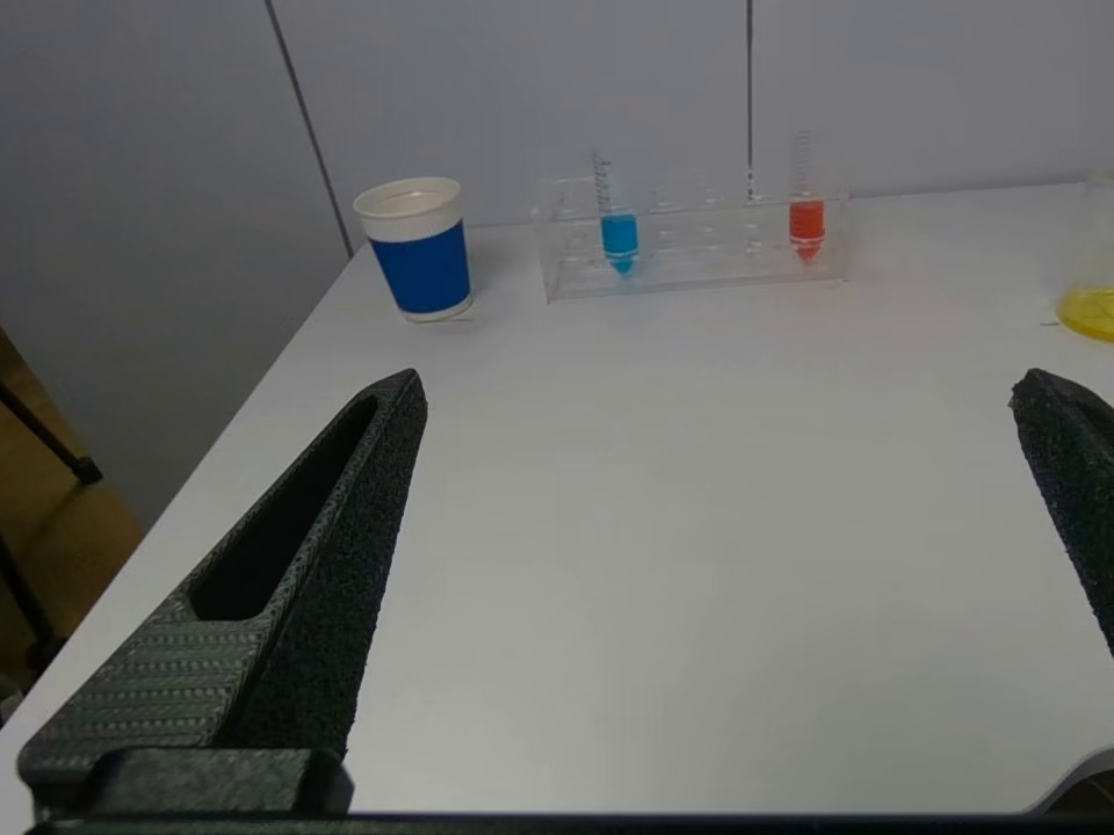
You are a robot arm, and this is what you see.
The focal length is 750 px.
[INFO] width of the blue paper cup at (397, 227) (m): 0.065
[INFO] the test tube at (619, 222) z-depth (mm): 589
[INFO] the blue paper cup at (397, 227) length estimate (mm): 115
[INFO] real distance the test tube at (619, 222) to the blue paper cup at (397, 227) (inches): 6.5
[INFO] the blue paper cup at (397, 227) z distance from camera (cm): 54.4
